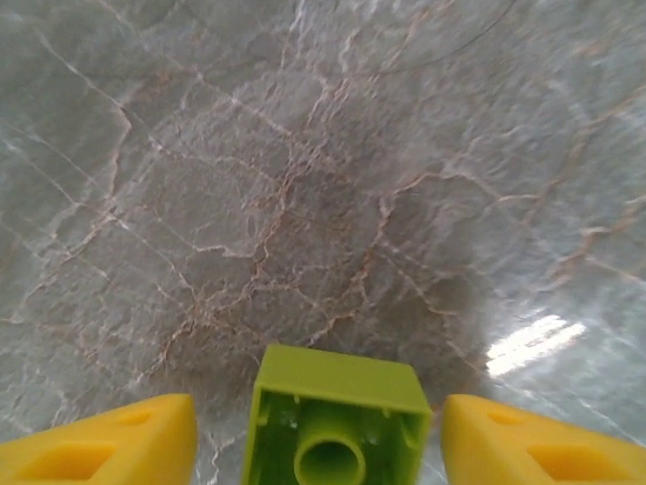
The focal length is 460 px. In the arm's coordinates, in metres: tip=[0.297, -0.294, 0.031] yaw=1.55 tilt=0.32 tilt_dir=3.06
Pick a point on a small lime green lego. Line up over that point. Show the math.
Small lime green lego: pixel (339, 423)
Going straight down, the gripper lands at: (317, 416)
Error right in the image ≈ 0.004 m
Error up in the image ≈ 0.002 m
Image right, in the arm's axes = (cos(yaw), sin(yaw)) = (cos(1.55), sin(1.55)) = (0.021, 1.000)
Image up, in the arm's axes = (-sin(yaw), cos(yaw)) = (-1.000, 0.021)
Move = error right · image right + error up · image up = 0.004 · (0.021, 1.000) + 0.002 · (-1.000, 0.021) = (-0.002, 0.004) m
New position = tip + move = (0.297, -0.294) + (-0.002, 0.004) = (0.295, -0.290) m
Distance to move = √((-0.002)² + 0.004²) = 0.004 m
Already lined up (within 0.02 m)? 0.004 < 0.02, so yes
